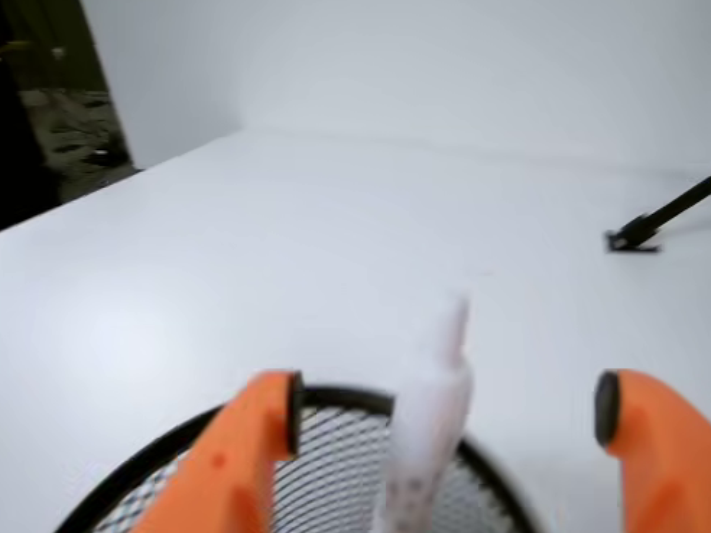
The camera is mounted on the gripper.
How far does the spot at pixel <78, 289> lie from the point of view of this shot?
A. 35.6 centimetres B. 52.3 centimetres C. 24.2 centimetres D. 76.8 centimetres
A.
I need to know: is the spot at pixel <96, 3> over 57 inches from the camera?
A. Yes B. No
B.
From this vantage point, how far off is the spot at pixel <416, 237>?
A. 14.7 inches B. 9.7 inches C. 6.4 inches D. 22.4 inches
A.
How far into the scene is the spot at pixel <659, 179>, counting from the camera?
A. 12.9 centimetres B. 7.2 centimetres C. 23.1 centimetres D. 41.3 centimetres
D.
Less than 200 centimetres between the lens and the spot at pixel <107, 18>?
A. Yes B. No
A.
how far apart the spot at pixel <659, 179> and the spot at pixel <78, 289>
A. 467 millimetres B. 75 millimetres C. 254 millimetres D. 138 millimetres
A.
